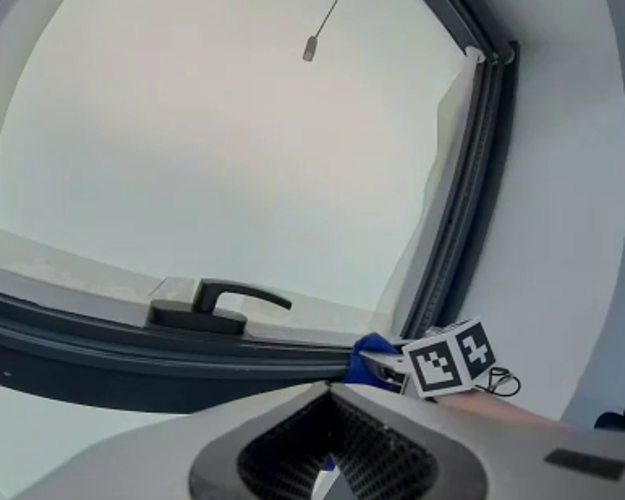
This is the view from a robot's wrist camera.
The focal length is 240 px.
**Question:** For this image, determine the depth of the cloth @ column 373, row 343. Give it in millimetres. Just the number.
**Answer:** 356

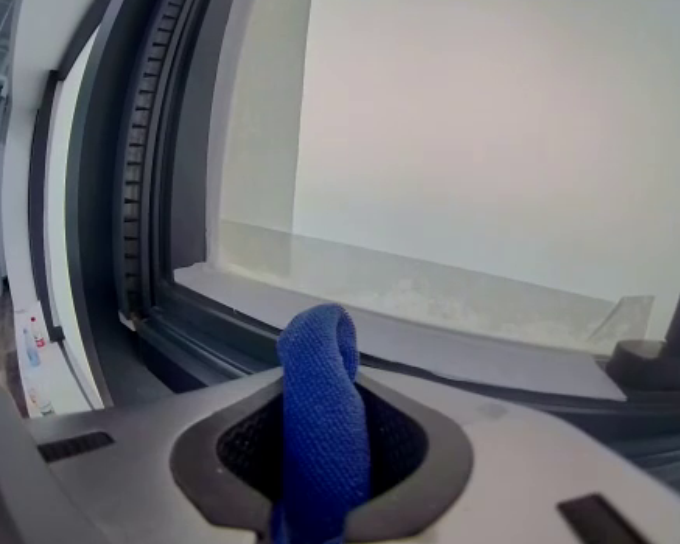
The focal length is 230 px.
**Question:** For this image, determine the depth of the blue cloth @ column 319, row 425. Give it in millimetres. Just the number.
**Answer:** 64

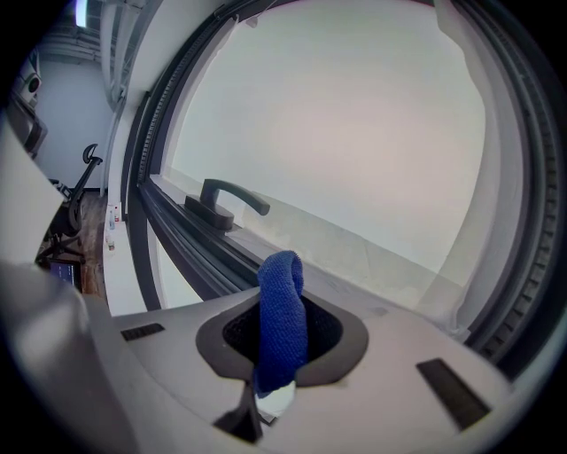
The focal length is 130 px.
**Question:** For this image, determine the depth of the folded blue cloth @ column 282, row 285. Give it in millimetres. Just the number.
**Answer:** 74

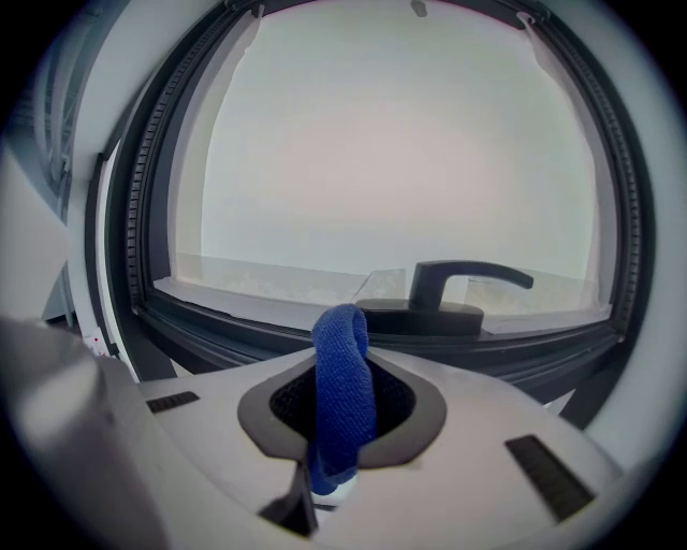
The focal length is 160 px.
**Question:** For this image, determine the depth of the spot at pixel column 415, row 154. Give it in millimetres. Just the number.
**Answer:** 135

